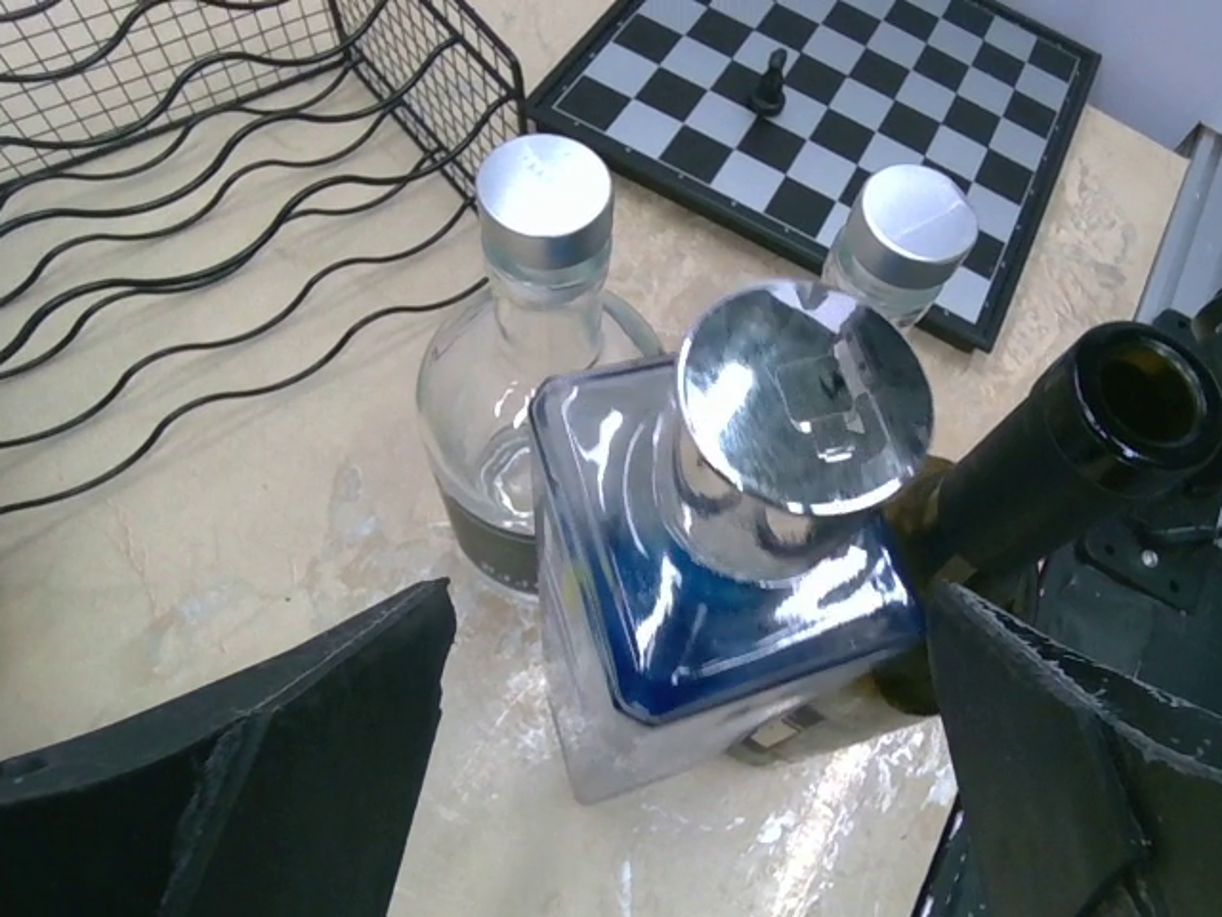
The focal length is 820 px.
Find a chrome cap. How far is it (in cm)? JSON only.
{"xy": [543, 176], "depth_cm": 19.8}
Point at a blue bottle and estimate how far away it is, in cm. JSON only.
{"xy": [728, 453], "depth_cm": 9.7}
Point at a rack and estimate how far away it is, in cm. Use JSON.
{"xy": [170, 134], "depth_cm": 45.9}
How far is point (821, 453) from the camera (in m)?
0.100
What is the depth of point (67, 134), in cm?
44.6
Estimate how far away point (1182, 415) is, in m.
0.140
